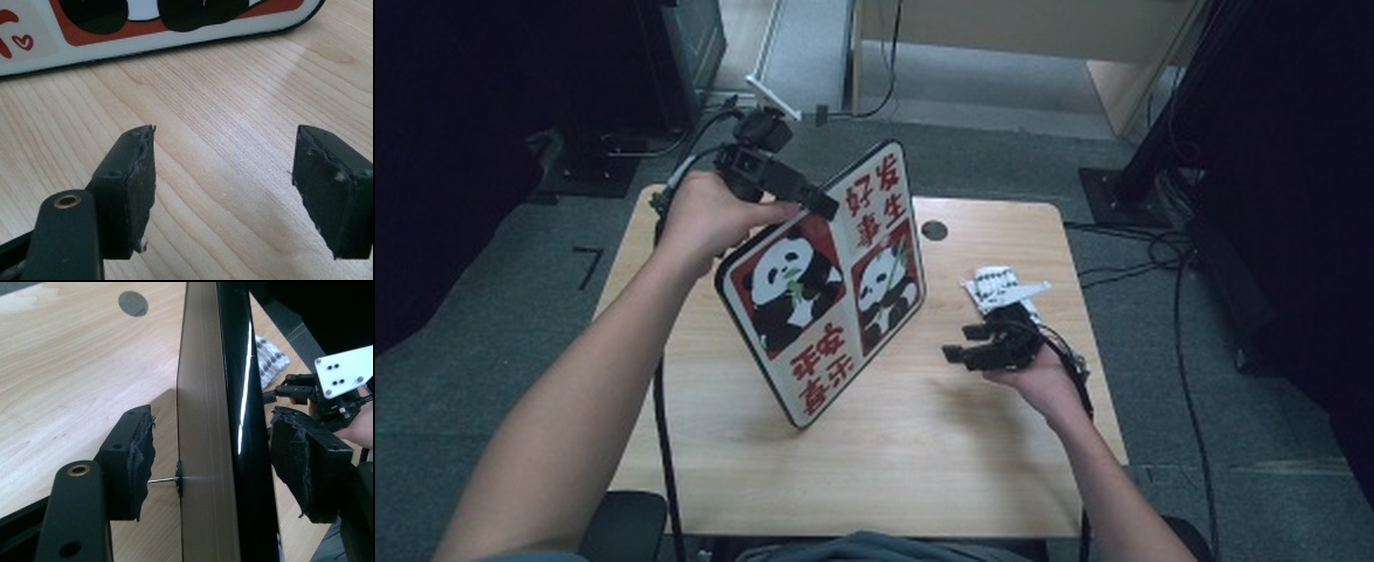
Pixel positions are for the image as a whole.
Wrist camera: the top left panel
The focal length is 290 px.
I need the actual distance from the board @ [119, 11] to the spot at [46, 66], not the on-screen one. Give it in cm.
7.1 cm
Distance between the spot at [54, 120] and the spot at [194, 76] please
Give it in cm.
9.3 cm
Range to the board @ [119, 11], in cm?
16.6 cm
